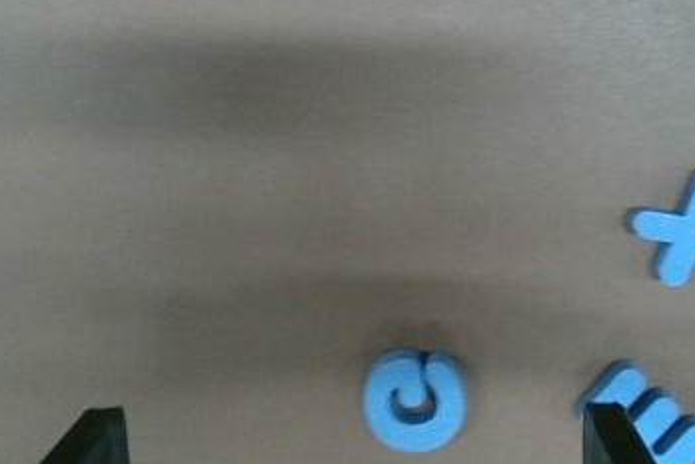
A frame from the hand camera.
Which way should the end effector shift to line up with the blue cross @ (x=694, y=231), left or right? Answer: right
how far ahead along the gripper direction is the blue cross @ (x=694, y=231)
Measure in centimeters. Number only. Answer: 6.7
